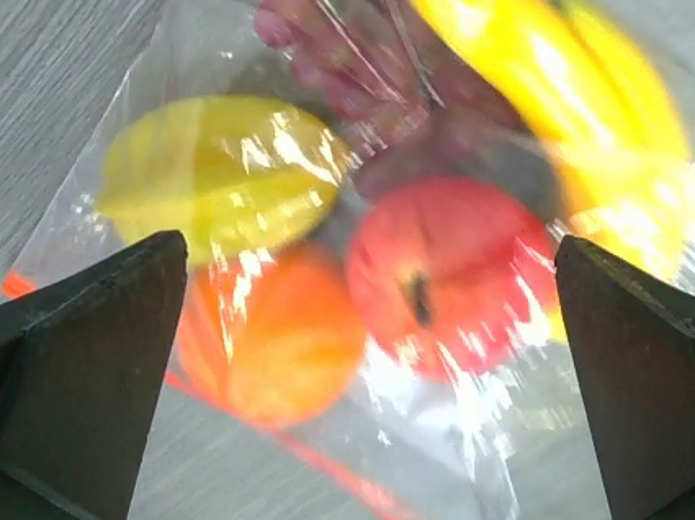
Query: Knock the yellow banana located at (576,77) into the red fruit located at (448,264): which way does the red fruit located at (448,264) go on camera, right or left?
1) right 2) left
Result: 2
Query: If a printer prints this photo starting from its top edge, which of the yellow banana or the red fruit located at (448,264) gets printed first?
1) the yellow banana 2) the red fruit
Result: 1
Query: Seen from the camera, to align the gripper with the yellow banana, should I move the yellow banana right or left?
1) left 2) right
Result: 1
